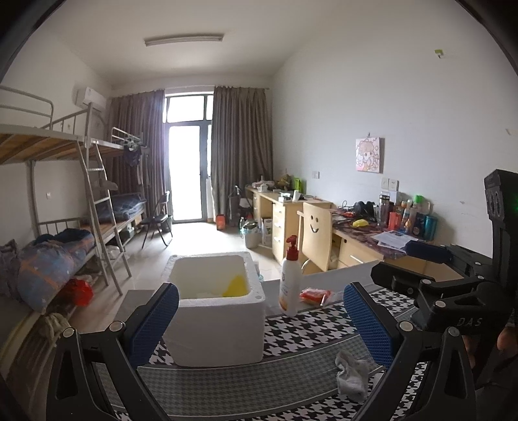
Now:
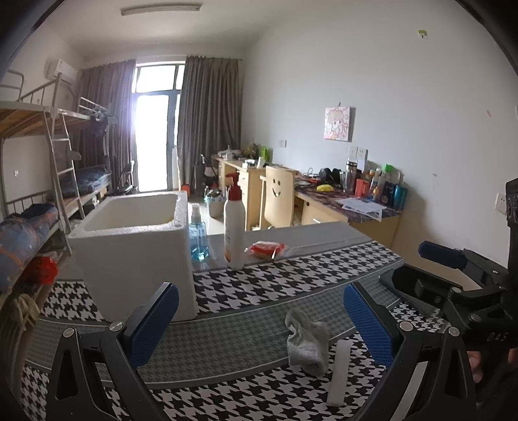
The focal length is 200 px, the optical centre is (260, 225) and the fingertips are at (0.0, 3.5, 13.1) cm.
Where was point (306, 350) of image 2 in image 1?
[352, 383]
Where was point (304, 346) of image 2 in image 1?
[350, 380]
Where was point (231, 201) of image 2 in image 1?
[290, 261]
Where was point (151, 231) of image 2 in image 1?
[236, 304]
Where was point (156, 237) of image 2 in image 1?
[240, 308]
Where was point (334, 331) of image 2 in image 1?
[373, 366]
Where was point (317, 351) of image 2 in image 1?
[361, 383]
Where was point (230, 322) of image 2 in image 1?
[290, 363]
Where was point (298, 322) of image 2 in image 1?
[345, 361]
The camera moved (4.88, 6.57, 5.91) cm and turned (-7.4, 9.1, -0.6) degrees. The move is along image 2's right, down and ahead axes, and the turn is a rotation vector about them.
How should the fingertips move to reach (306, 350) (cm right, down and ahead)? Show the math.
Same point in image 1: (352, 383)
Lens distortion: too large to triangulate
Depth ≈ 21.1 cm
Right of the camera ≈ 5.8 cm
Down from the camera ≈ 15.7 cm
From the fingertips = (right, down, depth) - fingertips = (5.8, 15.7, 21.1) - (0.0, 3.5, 13.1) = (5.8, 12.2, 8.0) cm
Is that point where the fingertips would close? no
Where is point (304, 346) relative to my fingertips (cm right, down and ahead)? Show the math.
Same point in image 1: (350, 380)
Lens distortion: too large to triangulate
Depth ≈ 21.8 cm
Right of the camera ≈ 5.7 cm
Down from the camera ≈ 15.6 cm
From the fingertips = (right, down, depth) - fingertips = (5.7, 15.6, 21.8) - (0.0, 3.5, 13.1) = (5.7, 12.1, 8.7) cm
Is that point where the fingertips would close? no
